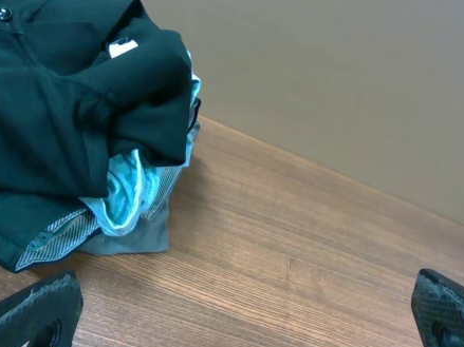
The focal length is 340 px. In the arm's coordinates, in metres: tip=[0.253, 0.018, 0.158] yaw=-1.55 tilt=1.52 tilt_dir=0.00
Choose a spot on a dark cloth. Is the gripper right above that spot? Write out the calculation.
Dark cloth: at (32, 107)
Going straight down, the gripper lands: below the picture
Gap right in the picture ≈ -0.134 m
Gap up in the picture ≈ 0.150 m
Picture right, in the arm's axes = (cos(yaw), sin(yaw)) = (cos(-1.55), sin(-1.55)) = (0.021, -1.000)
Picture up, in the arm's axes = (-sin(yaw), cos(yaw)) = (1.000, 0.021)
Move = gap right × picture right + gap up × picture up = -0.134 × (0.021, -1.000) + 0.150 × (1.000, 0.021) = (0.147, 0.137) m
Goal = tip + move = (0.253, 0.018) + (0.147, 0.137) = (0.400, 0.155) m
Length of the move = √(0.147² + 0.137²) = 0.201 m
Lined up (within 0.02 m)? 0.201 ≥ 0.02, so no
